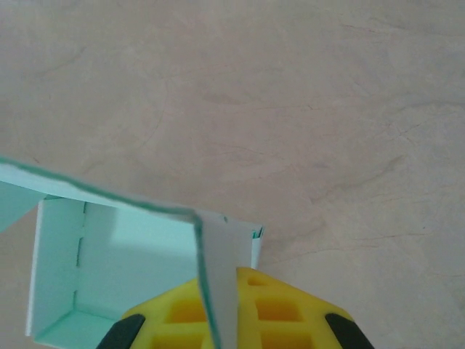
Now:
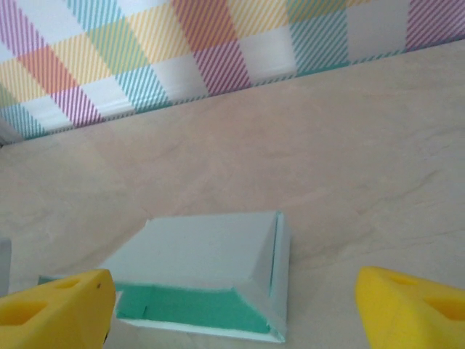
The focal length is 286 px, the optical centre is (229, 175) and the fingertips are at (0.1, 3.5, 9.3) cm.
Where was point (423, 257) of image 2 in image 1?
[366, 262]
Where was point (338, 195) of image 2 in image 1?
[293, 173]
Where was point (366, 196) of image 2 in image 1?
[323, 179]
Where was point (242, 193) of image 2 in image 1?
[173, 153]
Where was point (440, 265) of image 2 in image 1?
[380, 272]
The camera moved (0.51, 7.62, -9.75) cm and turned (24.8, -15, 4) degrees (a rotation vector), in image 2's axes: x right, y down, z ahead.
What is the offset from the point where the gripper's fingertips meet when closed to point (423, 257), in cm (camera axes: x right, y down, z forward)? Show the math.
Match in image 1: (366, 262)
Lens distortion: small
With the camera's turn undone = (366, 262) rotated by (-24.8, 15, -4) degrees = (559, 456)
Disparity in y = 456 - 257 = 199 px
Pixels from centre = 456 - 175 = 281 px
Depth = (focal length * move down - pixels from centre * move ahead) / disparity = (286 * 7.62 - 281 * (-9.75)) / 199 = (2179.32 - (-2739.75)) / 199 = 4919.07 / 199 = 24.7 cm
Right of the camera ≈ 17.0 cm
Down from the camera ≈ 7.2 cm
Offset = (right, down, depth) - fingertips = (17.0, 7.2, 24.7) - (0.1, 3.5, 9.3) = (16.9, 3.7, 15.4) cm
Between the fingers? no
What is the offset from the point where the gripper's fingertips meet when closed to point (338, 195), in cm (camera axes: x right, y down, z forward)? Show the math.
Match in image 1: (293, 173)
Lens distortion: small
With the camera's turn undone = (293, 173) rotated by (-24.8, 15, -4) degrees = (396, 304)
Disparity in y = 304 - 195 = 109 px
Pixels from centre = 304 - 175 = 129 px
Depth = (focal length * move down - pixels from centre * move ahead) / disparity = (286 * 7.62 - 129 * (-9.75)) / 109 = (2179.32 - (-1257.75)) / 109 = 3437.07 / 109 = 31.5 cm
Right of the camera ≈ 12.2 cm
Down from the camera ≈ 2.2 cm
Offset = (right, down, depth) - fingertips = (12.2, 2.2, 31.5) - (0.1, 3.5, 9.3) = (12.1, -1.3, 22.2) cm
Between the fingers? no
